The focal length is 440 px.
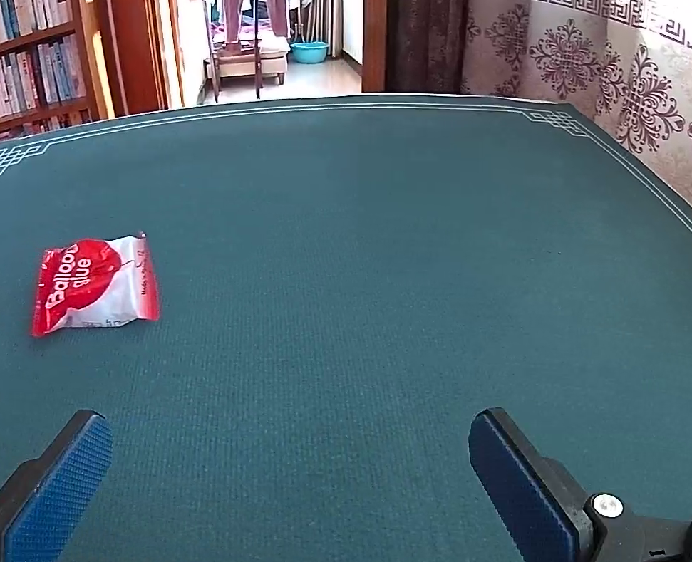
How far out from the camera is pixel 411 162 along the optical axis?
364mm

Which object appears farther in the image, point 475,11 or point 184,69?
point 184,69

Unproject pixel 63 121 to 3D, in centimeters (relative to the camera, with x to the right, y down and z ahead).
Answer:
(-87.6, -51.5, 111.1)

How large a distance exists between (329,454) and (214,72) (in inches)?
130.32

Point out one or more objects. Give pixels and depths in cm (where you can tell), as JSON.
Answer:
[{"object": "dark green felt worktop", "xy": [326, 284], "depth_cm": 24.8}, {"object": "patterned curtain", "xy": [683, 85]}]

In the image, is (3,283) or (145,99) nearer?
(3,283)

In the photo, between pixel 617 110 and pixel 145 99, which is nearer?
pixel 617 110

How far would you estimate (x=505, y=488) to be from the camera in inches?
3.63

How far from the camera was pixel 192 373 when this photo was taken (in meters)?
0.196

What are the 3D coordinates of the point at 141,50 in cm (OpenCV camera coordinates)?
(-64.4, -76.3, 117.9)

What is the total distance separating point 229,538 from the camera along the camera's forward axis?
0.140m

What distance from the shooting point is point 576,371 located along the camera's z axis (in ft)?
0.684

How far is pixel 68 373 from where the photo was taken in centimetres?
18.7

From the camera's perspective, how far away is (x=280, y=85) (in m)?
3.184

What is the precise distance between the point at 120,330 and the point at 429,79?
94.9 centimetres

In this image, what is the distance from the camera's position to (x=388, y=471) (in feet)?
0.547

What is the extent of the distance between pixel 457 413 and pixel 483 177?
0.757 feet

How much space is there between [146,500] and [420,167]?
31.2cm
